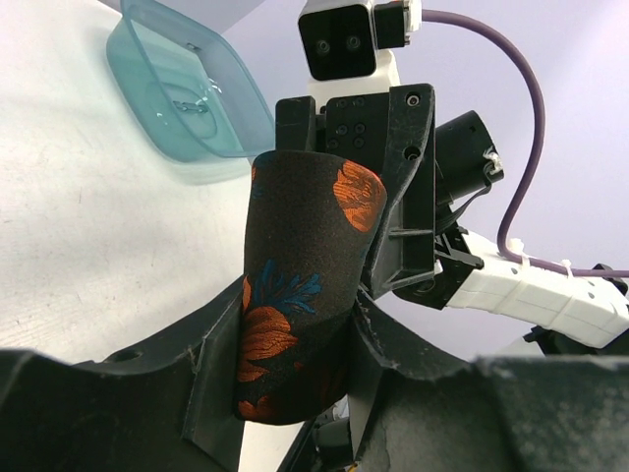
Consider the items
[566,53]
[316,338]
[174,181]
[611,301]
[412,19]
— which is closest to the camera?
[316,338]

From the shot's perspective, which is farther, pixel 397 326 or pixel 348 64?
pixel 348 64

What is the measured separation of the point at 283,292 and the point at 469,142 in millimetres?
221

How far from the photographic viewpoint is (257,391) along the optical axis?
4.06 inches

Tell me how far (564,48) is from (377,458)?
0.814 metres

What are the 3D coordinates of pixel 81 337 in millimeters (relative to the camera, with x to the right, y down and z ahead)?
(-198, 83, 327)

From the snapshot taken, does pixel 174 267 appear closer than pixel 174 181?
Yes

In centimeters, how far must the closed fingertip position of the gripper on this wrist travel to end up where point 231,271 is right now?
44.1

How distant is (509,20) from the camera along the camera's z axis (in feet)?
2.215

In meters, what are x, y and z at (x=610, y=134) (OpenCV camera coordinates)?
(0.515, -0.183, 0.659)

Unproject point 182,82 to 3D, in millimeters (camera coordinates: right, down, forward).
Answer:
(-237, -288, 699)

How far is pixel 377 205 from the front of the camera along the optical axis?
4.63 inches

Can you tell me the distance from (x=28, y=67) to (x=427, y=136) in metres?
0.437

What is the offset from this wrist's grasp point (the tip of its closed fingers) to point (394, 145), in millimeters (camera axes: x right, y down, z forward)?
(44, -63, 35)

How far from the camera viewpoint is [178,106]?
64.6cm

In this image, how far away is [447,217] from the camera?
0.297m

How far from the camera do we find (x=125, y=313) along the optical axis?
1.237ft

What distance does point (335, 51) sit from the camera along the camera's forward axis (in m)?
0.224

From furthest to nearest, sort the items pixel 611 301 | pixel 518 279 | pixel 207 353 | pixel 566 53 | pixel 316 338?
pixel 566 53
pixel 611 301
pixel 518 279
pixel 316 338
pixel 207 353

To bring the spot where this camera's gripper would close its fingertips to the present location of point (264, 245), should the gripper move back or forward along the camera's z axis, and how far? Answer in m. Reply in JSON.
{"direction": "back", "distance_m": 0.040}

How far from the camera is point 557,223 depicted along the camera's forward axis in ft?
2.308

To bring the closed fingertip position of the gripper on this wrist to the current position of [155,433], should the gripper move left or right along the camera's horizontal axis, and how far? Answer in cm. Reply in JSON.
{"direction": "left", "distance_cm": 1.9}

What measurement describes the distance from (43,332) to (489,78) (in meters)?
0.757

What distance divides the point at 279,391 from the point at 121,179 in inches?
16.76

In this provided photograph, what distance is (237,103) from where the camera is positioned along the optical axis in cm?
82.5

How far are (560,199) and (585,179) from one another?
5.0cm

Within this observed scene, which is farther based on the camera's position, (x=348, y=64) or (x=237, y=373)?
(x=348, y=64)
